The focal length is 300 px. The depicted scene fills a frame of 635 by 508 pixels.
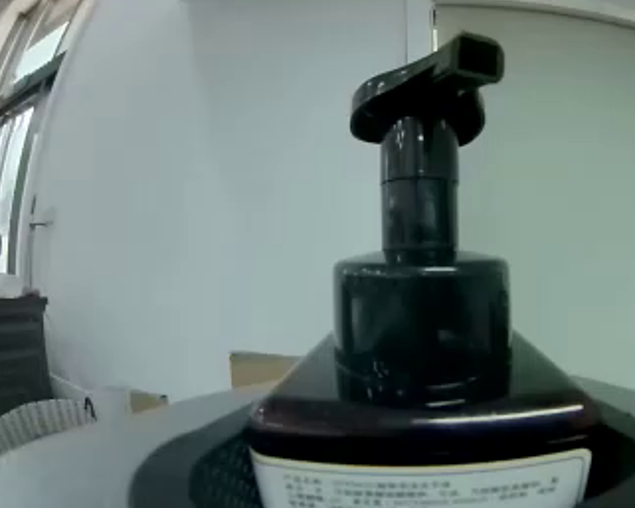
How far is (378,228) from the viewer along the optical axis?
0.948 m

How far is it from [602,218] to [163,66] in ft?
6.805

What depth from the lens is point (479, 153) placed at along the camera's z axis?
0.970 meters

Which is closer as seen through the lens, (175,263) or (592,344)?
(592,344)

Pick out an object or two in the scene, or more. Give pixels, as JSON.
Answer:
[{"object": "dark plastic pump bottle", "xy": [424, 329]}]

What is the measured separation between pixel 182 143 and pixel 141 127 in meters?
0.310

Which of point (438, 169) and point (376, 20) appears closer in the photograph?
point (438, 169)

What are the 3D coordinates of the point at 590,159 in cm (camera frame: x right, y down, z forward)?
(103.9, -38.1, 81.0)

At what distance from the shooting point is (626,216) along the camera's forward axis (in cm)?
75.1

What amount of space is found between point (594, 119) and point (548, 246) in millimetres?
605

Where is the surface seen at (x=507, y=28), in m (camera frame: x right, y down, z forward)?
(0.770, -1.024, 0.935)

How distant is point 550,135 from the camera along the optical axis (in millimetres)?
871

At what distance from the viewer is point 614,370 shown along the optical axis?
2.453 ft

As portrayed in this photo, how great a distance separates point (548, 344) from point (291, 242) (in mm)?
1013

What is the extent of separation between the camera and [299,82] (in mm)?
1071

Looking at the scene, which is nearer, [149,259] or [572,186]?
[572,186]

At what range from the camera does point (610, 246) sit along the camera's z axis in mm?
777

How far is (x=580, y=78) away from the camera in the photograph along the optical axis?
2.686 ft
